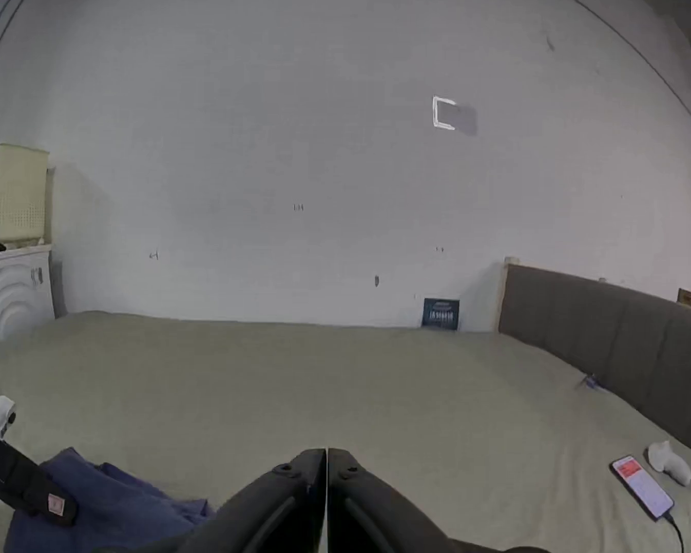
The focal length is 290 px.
Is the point at [130, 448] further away from the camera than the point at [458, 214]? Yes or no?
No
In this picture, how far from the camera is the point at [527, 287], in mm? A rough figure will do.
1035 millimetres
What depth does the camera see the point at [155, 110] at, in mm? A rough figure will do.
1025 millimetres
depth from camera for the point at [313, 398]
Report lengths in mm. A rough figure will do.
555 millimetres
Is the point at [479, 114] nearer to the point the photo was taken from than the point at [370, 438]? Yes or no?
No
Distance, the point at [130, 448] to the point at [370, 438], in mm? A rough figure will do.
400 millimetres
Estimate, in the real 3D scene, the distance from the point at [313, 398] to the point at [479, 114]. Report lengths in mm. A rough figure will do.
1407 millimetres
